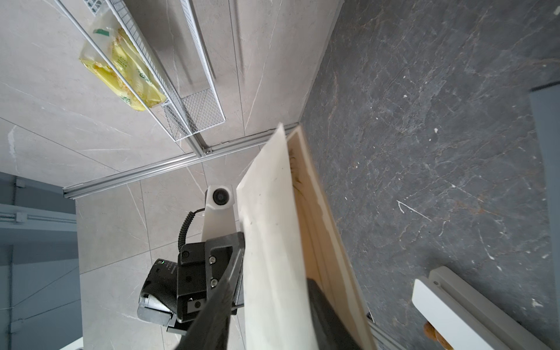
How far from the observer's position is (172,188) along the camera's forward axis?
30.72 inches

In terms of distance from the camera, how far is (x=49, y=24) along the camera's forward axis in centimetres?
30.4

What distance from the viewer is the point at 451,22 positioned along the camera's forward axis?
23.1 cm

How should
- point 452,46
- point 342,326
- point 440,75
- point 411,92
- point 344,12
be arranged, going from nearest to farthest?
point 342,326 < point 452,46 < point 440,75 < point 411,92 < point 344,12

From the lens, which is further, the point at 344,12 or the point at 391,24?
the point at 344,12

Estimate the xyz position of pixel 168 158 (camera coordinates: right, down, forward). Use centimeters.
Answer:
(-39.9, -6.3, 77.0)

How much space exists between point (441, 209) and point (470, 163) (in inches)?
3.32

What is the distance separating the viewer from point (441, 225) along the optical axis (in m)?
0.313

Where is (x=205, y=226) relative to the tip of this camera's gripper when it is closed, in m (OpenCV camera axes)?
(-0.081, 0.009, 0.152)

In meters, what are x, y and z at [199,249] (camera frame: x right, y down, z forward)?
(-0.080, 0.078, 0.222)

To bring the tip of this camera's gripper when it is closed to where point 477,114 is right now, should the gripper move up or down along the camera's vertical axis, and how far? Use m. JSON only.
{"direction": "up", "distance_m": 0.118}

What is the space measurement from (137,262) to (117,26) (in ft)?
2.300

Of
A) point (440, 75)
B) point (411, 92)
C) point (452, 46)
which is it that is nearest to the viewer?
point (452, 46)

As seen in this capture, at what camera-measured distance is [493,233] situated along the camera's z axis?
0.811 ft

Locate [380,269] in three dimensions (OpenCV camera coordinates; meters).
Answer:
(0.290, 0.230, 0.513)

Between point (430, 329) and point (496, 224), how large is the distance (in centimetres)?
22.0

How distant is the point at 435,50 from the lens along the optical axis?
0.835ft

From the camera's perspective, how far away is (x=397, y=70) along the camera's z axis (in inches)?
12.37

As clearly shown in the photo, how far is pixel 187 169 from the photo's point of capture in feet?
2.640

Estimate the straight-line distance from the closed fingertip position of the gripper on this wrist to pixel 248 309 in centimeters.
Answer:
6.6

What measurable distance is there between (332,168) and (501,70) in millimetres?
427

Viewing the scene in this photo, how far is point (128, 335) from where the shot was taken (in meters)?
0.644

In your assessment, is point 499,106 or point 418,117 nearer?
point 499,106

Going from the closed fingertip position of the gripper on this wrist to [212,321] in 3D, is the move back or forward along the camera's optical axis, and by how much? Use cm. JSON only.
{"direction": "back", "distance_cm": 2.3}

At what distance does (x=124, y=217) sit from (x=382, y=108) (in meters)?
0.888

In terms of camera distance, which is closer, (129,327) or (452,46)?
(452,46)

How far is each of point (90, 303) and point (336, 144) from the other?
937 millimetres
